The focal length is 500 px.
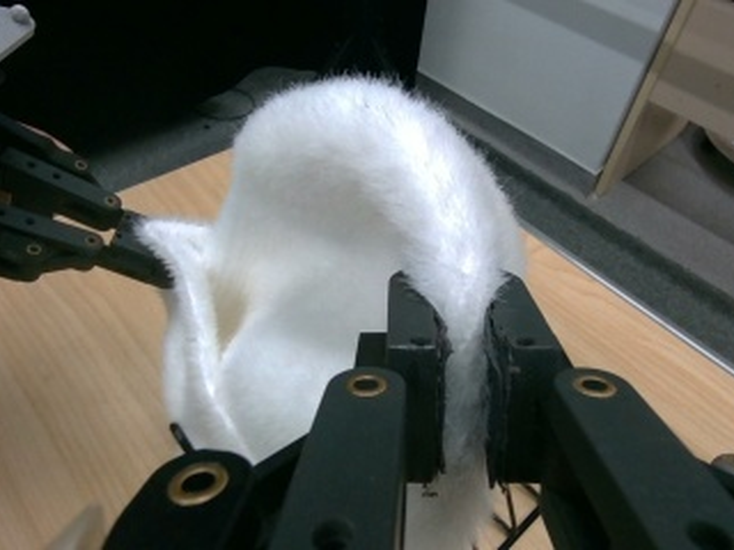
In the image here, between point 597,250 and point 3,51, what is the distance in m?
1.342

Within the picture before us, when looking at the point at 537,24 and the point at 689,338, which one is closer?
the point at 689,338

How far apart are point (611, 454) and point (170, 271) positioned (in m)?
0.231

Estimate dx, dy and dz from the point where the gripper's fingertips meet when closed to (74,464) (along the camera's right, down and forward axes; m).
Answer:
(-0.205, 0.115, 0.224)

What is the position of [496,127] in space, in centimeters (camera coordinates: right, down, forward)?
(42.6, -48.5, 160.0)

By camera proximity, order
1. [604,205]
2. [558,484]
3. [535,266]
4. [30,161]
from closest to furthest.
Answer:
[558,484] < [30,161] < [535,266] < [604,205]

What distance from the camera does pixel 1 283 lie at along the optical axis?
1.423 ft

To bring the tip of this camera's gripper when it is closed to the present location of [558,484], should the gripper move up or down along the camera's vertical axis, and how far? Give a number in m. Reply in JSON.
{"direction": "down", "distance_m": 0.025}

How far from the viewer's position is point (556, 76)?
1344 millimetres

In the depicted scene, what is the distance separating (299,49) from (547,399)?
5.841 ft

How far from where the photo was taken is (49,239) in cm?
22.3

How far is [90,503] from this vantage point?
31.8 cm

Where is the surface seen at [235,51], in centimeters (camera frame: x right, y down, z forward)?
(-39.0, -66.8, 152.0)

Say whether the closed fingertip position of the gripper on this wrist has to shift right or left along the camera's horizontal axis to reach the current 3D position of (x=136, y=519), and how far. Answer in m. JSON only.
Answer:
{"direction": "left", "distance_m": 0.042}

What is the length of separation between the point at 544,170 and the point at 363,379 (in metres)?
1.594

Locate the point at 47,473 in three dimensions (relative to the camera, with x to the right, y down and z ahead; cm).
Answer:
(-20.1, 12.5, 33.1)

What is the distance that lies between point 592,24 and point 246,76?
1.031 meters

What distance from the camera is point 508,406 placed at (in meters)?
0.077

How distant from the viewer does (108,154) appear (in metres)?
1.460

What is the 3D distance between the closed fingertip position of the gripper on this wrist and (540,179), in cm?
150.8

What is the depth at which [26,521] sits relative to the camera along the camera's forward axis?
313 millimetres

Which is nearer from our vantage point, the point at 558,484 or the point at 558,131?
the point at 558,484

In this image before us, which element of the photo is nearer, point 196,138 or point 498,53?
point 498,53

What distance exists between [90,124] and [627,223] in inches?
58.77

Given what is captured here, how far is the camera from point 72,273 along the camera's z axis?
0.441m

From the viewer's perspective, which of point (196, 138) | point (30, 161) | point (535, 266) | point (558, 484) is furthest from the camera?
point (196, 138)

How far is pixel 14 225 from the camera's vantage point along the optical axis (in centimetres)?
21.8
